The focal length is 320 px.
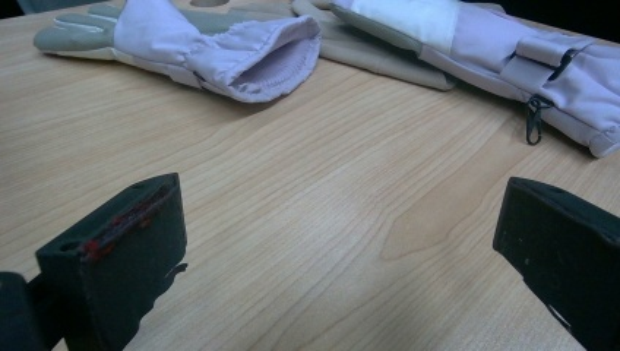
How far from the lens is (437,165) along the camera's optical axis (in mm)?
183

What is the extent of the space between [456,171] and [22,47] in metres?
0.392

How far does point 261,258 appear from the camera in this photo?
0.457ft

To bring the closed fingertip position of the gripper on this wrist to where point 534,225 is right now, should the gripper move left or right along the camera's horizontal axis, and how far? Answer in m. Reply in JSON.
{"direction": "right", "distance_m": 0.043}

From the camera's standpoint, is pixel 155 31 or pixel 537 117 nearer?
pixel 537 117

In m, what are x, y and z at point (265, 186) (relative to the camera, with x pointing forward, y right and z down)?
(0.170, -0.024, 0.006)

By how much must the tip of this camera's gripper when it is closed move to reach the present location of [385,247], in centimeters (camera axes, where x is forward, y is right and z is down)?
(3.0, 2.4, 2.5)

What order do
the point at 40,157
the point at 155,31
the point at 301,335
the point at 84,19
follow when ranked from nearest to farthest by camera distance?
the point at 301,335 < the point at 40,157 < the point at 155,31 < the point at 84,19

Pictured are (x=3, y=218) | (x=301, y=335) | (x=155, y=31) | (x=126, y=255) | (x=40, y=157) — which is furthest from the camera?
(x=155, y=31)

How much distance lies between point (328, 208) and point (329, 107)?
9.4 cm

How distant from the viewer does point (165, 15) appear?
0.242 metres

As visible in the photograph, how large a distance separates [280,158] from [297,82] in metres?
0.085

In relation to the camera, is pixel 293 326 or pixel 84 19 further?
pixel 84 19

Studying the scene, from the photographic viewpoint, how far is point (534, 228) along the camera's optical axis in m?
0.075

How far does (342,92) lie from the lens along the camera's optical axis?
0.793 ft

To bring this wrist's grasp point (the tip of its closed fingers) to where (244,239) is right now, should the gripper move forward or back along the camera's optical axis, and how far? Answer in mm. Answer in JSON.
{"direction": "forward", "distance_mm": 33}

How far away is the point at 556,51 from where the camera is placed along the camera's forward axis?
186 mm

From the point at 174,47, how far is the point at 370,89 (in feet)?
0.479

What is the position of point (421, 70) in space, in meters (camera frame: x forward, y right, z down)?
(0.250, 0.088, -0.083)

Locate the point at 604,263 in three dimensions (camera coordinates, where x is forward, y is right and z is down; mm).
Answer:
(60, 56, 17)

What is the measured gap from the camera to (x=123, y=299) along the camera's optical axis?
0.201 ft

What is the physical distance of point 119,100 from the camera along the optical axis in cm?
23.2

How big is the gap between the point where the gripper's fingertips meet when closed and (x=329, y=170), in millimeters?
67

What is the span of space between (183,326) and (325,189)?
90mm

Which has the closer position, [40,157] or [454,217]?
[454,217]

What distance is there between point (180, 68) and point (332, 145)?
0.393 feet

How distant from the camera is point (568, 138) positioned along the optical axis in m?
0.203
